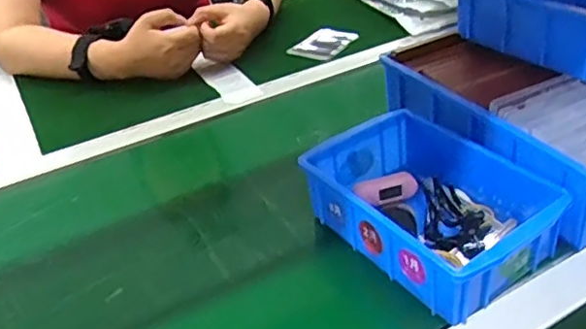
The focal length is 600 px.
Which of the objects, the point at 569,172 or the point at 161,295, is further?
the point at 161,295

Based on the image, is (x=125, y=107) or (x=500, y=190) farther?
(x=125, y=107)

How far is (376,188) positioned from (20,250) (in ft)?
1.097

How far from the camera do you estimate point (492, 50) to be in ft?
2.023

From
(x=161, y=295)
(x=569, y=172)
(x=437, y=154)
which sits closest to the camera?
(x=569, y=172)

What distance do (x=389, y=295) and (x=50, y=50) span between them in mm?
588

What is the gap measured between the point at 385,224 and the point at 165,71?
0.462 metres

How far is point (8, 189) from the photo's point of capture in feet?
2.125

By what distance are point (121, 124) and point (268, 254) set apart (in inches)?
12.72

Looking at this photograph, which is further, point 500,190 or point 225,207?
point 225,207

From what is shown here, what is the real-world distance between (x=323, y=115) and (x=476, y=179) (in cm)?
21.6

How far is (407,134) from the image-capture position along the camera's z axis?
58.1cm

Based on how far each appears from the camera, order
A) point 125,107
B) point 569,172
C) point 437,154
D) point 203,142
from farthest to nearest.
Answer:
1. point 125,107
2. point 203,142
3. point 437,154
4. point 569,172

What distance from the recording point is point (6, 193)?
0.641 metres

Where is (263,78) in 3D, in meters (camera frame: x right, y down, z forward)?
(-0.041, -0.121, 0.841)

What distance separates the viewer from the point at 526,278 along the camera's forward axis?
486 millimetres

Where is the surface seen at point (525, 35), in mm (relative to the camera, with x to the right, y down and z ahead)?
(227, -126, 567)

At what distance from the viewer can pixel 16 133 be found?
29.66 inches

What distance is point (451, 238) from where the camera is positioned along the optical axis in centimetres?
48.7

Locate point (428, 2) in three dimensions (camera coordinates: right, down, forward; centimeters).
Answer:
(20.2, -24.2, 87.5)

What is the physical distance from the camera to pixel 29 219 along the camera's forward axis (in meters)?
0.609

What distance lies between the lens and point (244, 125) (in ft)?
2.326

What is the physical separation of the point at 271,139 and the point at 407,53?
0.185 meters
